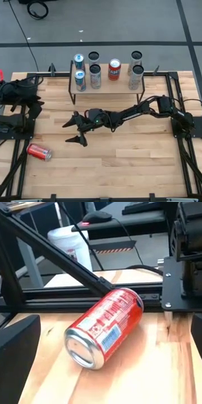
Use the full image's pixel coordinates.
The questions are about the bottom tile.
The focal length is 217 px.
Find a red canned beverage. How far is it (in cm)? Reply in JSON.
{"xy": [105, 327], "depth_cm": 26.3}
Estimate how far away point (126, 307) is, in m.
0.294
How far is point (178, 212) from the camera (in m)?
0.294
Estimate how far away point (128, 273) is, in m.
0.522
